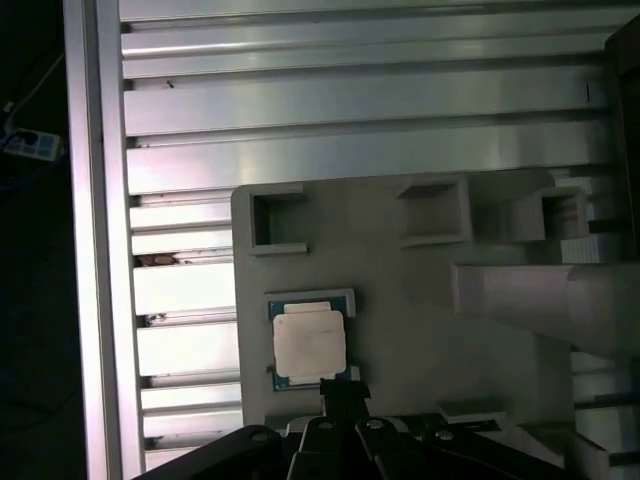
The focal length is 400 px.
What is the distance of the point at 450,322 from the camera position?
259 mm

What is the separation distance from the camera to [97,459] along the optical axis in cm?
25.2

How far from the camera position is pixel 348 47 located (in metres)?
0.272

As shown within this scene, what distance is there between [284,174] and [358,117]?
6.4 cm

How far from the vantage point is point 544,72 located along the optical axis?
10.82 inches

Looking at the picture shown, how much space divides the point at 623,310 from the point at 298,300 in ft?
0.539

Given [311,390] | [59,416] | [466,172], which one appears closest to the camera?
[311,390]

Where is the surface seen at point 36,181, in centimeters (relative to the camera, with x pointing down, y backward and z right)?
(-17.1, -105.5, -76.4)

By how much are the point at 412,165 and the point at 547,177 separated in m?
0.093

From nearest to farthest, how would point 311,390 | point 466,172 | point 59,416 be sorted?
1. point 311,390
2. point 466,172
3. point 59,416

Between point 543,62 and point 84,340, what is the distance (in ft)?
1.199

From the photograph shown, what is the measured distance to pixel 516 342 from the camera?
0.261 m

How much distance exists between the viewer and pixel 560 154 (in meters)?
0.273

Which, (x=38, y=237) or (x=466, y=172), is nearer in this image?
(x=466, y=172)

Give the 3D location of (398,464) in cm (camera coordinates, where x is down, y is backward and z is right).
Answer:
(5.1, -9.2, 1.8)

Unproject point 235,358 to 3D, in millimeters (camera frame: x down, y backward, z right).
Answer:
(75, -259, -55)

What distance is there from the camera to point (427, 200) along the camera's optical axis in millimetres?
261

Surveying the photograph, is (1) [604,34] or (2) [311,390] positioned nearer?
(2) [311,390]

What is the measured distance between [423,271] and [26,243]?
116.1cm

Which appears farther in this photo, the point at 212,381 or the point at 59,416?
the point at 59,416

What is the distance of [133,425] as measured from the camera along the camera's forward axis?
0.256 meters

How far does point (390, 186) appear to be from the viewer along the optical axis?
0.262 metres

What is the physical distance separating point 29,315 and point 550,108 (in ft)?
4.081
